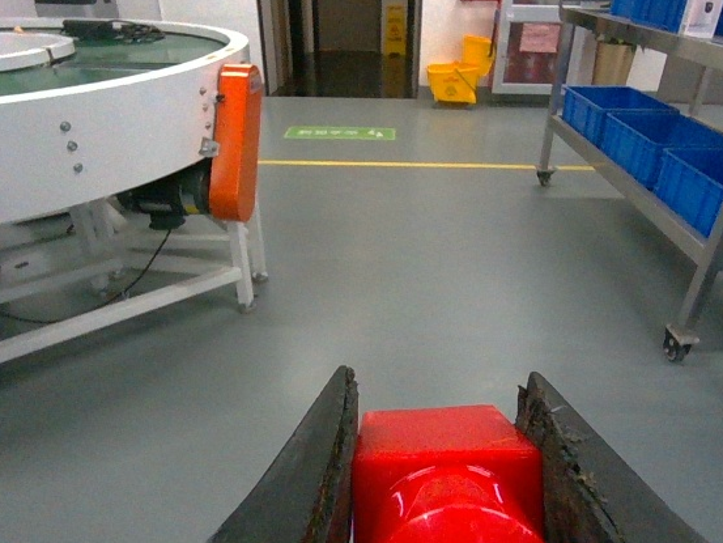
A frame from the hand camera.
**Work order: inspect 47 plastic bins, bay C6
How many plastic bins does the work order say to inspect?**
47 bins

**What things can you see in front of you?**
I can see a glossy red object between dark gripper fingers, a curved white machine with a green surface and an orange part, a wheeled metal rack with blue bins, a yellow mop bucket and a grey floor with a yellow line.

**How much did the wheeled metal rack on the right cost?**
I can't tell what the rack cost from a photo.

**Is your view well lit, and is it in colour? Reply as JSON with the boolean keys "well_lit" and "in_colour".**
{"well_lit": true, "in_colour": true}

**In the actual world, the shelf near x=722, y=216 is how far from the point at x=349, y=538? I need it in millimeters.**
1647

**I want to know how far the shelf near x=722, y=216 is from the camera. I need it in millimeters.**
1390

**Determine the distance from the point at x=245, y=539 to the red block near x=443, y=478. I need it in millimeters.**
32

**how far is the point at x=566, y=457 from the point at x=689, y=372 in real life
I need it in millimeters.**
1840

